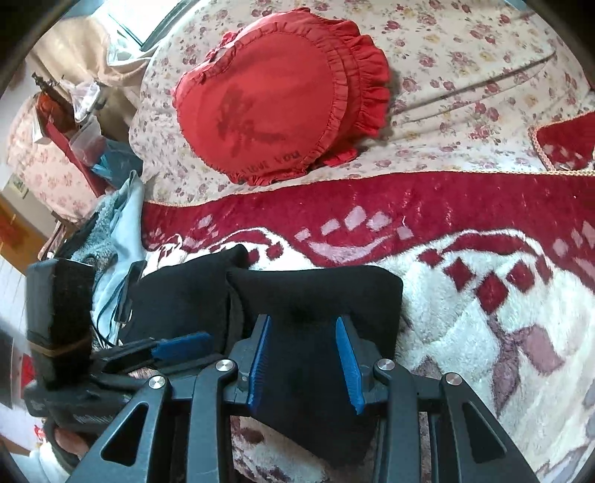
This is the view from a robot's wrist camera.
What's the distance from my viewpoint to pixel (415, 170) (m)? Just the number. 0.254
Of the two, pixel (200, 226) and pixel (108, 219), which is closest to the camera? pixel (200, 226)
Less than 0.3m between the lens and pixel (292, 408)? Yes
